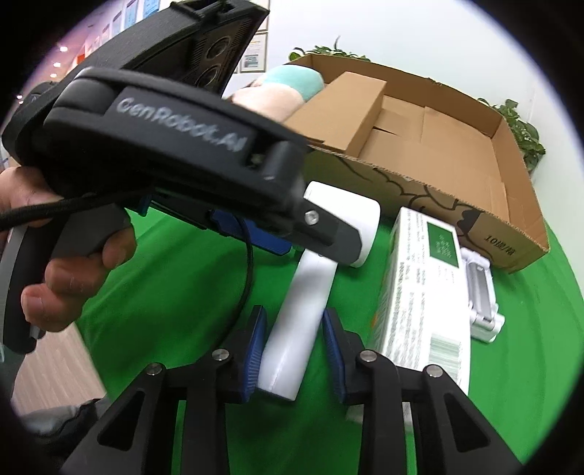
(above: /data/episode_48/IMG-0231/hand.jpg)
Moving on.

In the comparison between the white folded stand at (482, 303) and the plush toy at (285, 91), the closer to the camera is the white folded stand.
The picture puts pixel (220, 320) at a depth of 14.5 cm.
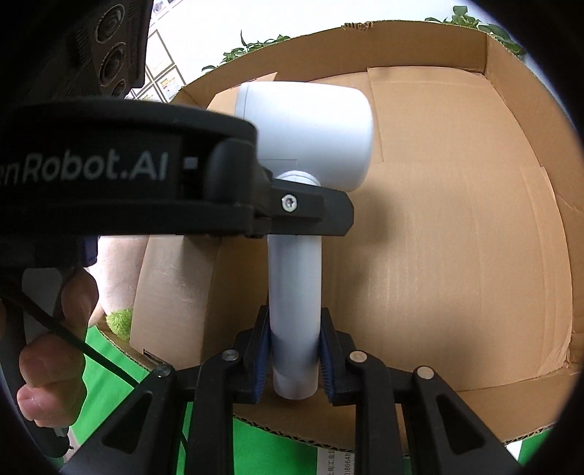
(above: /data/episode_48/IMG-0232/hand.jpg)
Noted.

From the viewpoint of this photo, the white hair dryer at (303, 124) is 8.4 cm away.
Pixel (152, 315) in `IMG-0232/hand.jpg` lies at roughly 12.3 cm from the camera.
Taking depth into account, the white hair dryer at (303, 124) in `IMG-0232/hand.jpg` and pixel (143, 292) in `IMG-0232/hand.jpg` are 14.7 cm apart.
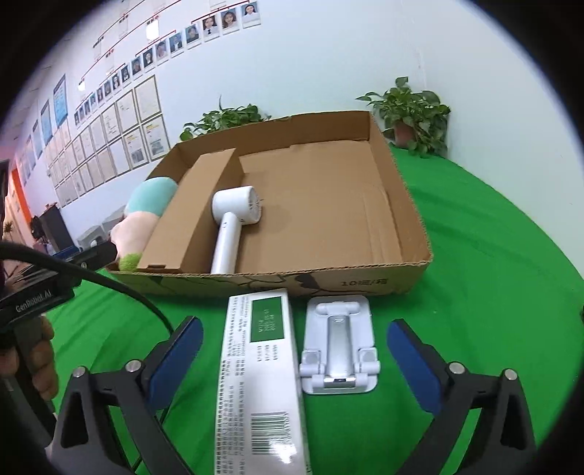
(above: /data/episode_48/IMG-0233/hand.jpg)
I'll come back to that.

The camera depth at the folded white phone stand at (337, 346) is 17.5 cm.
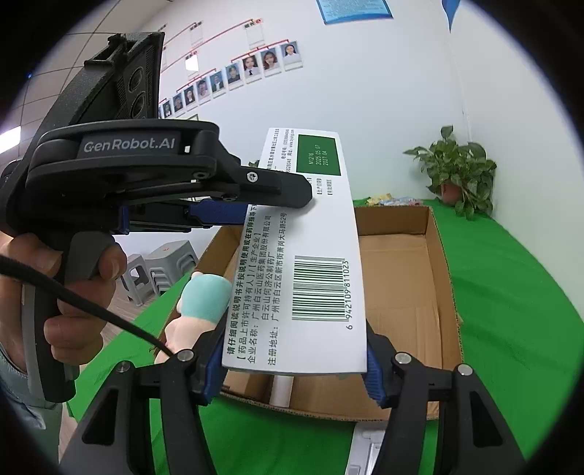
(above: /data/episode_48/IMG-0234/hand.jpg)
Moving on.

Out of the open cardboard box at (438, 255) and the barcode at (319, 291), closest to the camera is the barcode.
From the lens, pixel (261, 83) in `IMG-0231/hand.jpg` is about 24.3 cm away.
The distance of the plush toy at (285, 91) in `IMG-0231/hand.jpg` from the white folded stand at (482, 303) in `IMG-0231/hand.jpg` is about 30.8 cm.
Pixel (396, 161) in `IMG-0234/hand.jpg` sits 98.2 cm from the camera.
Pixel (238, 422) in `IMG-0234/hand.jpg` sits 24.5 cm from the camera.
